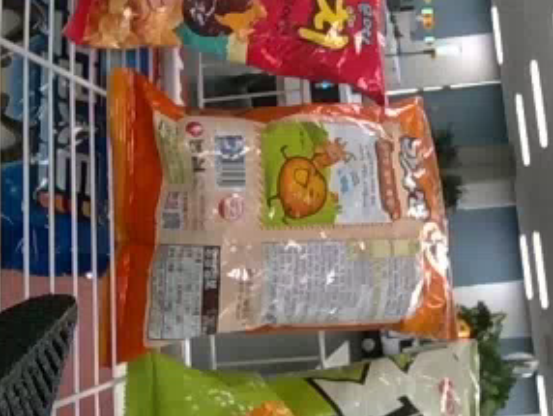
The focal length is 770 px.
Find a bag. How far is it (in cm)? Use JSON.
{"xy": [281, 217], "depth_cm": 45.4}
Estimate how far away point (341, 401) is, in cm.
47.0
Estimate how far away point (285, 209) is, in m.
0.457
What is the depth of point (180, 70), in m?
0.576
